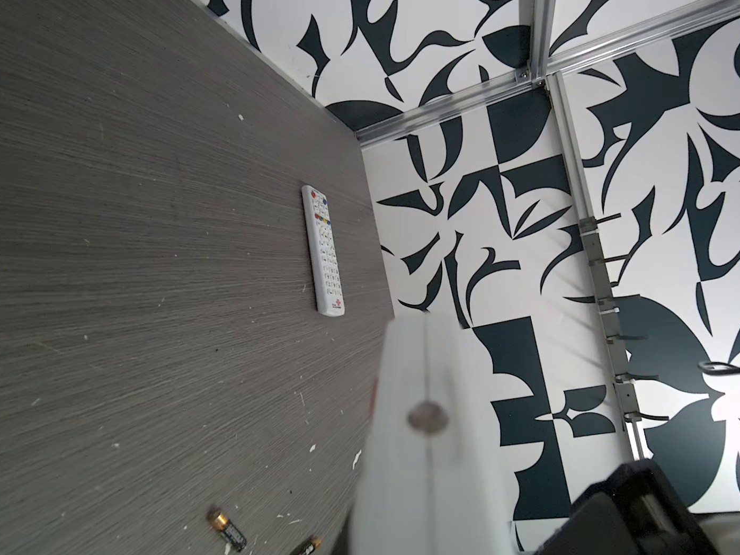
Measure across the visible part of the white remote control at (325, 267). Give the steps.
Actual span ≈ 18.4 cm
Endpoints: (314, 189), (332, 316)
Apparent span = √((332 − 314)² + (316 − 189)²) = 128 px
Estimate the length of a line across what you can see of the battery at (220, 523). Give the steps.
Actual span ≈ 4.5 cm
Endpoints: (208, 510), (243, 547)
Apparent span = √((243 − 208)² + (547 − 510)²) = 51 px
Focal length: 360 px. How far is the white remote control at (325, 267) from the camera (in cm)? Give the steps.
Distance = focal length × actual span / apparent span = 360 × 18.4 / 128 = 51.7 cm
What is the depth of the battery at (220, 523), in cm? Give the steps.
Distance = focal length × actual span / apparent span = 360 × 4.5 / 51 = 31.8 cm
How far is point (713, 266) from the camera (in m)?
0.709
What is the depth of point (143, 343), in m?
0.271
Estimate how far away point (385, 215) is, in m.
0.876
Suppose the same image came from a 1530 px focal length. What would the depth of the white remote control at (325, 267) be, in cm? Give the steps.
Distance = focal length × actual span / apparent span = 1530 × 18.4 / 128 = 219.9 cm
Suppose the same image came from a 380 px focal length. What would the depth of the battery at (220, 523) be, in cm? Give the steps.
Distance = focal length × actual span / apparent span = 380 × 4.5 / 51 = 33.5 cm
